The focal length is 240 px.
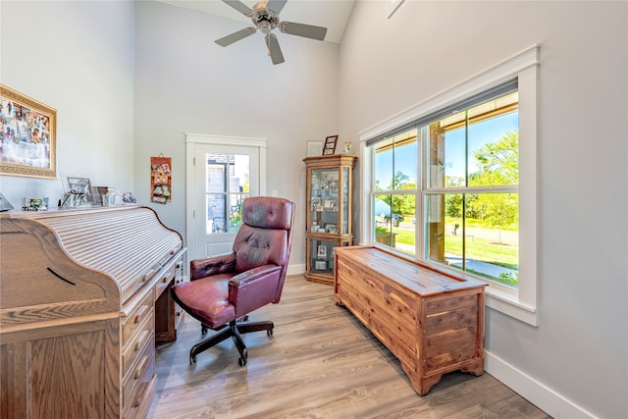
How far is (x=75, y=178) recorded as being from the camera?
1.95 meters

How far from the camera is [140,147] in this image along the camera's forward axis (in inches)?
126

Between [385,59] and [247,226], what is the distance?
245cm

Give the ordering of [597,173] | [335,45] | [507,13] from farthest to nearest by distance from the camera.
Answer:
1. [335,45]
2. [507,13]
3. [597,173]

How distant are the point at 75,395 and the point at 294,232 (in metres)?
3.00

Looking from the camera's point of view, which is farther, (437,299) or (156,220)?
(156,220)

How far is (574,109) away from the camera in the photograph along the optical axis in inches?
50.2

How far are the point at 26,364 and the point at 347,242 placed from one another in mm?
3027

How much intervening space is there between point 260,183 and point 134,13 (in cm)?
265

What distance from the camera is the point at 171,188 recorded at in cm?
333

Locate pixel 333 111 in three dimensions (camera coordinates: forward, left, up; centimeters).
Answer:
(404, -32, 163)

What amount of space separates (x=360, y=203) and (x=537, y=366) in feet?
7.66

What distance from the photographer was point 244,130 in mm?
3600

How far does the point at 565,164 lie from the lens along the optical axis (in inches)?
51.9

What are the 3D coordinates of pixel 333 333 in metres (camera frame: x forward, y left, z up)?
(2.22, -0.17, -1.13)

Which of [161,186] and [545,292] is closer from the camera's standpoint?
[545,292]

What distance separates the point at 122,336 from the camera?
102cm

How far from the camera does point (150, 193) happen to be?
325 cm

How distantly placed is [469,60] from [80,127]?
10.8 feet

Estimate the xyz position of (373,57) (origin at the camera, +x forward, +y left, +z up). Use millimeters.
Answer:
(3043, -743, 1904)

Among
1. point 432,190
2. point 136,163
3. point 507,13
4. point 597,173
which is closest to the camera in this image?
point 597,173

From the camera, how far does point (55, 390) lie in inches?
37.9

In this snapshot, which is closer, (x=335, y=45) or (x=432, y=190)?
(x=432, y=190)
